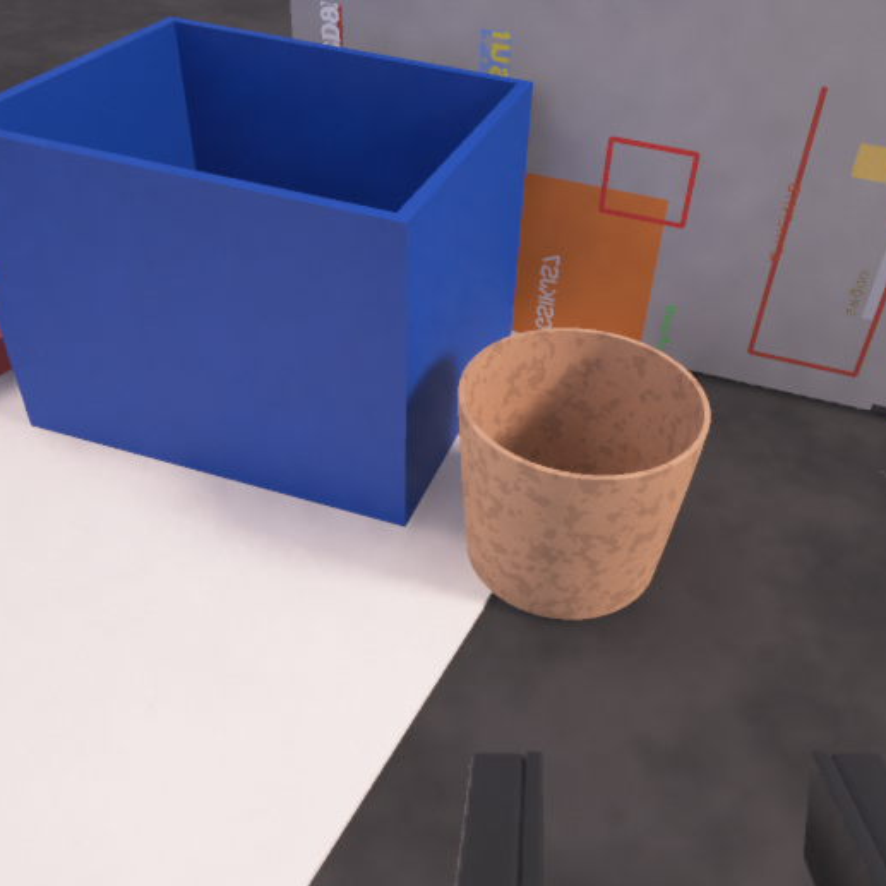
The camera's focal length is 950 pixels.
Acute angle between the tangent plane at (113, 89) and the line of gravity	0 deg
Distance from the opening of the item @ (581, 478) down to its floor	40 millimeters
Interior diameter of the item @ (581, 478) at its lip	47 millimeters
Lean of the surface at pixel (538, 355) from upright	4 deg
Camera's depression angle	39 deg
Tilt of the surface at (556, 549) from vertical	5 deg
